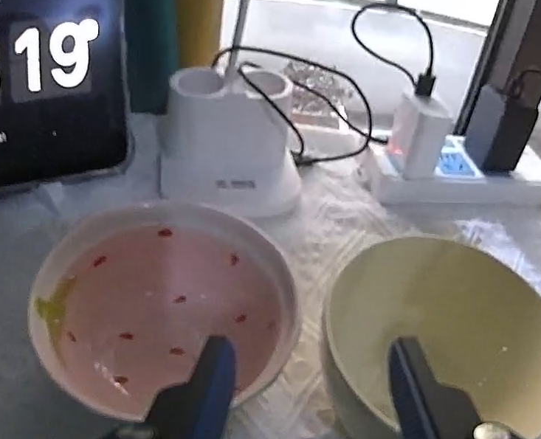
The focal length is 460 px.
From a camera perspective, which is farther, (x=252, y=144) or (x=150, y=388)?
(x=252, y=144)

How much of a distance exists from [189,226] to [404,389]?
6.29 inches

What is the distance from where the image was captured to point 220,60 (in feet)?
1.101

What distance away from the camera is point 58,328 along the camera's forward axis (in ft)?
0.609

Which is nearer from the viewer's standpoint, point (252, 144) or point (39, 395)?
point (39, 395)

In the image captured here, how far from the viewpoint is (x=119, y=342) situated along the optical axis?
0.220 metres

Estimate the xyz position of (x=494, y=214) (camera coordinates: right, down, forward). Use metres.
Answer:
(0.187, -0.006, 0.348)

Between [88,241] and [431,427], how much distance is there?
0.600 feet

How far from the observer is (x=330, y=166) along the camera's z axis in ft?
1.210

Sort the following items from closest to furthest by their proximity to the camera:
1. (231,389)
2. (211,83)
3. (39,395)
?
(231,389) < (39,395) < (211,83)

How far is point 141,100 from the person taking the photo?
368 mm

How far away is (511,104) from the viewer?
0.311 metres

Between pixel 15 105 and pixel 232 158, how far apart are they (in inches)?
6.44

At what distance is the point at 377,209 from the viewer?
0.336m

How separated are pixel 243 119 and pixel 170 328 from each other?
0.502ft

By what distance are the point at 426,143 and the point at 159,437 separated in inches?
11.27

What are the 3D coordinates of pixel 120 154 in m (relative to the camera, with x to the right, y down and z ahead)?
(-0.108, -0.047, 0.312)

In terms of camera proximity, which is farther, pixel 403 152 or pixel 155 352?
pixel 403 152

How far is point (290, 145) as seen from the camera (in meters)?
0.377

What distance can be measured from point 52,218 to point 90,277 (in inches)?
3.81

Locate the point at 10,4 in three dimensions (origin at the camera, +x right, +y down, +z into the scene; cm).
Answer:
(-18.6, -15.2, 25.5)

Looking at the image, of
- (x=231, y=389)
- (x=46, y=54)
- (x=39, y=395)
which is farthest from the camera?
(x=46, y=54)

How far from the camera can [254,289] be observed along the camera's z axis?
0.224 m
